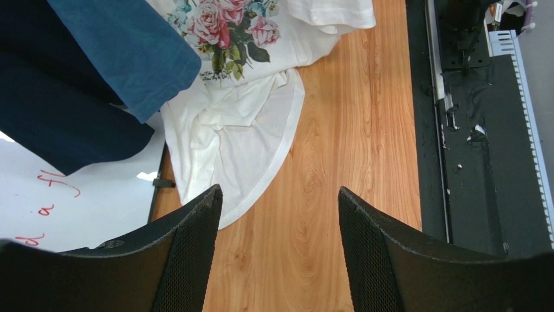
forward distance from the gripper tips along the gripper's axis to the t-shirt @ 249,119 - 28.2 cm.
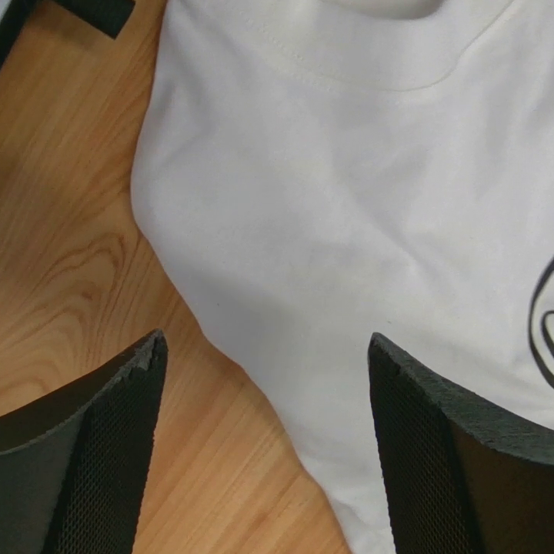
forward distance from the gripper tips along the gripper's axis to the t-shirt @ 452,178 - 8.3 cm.
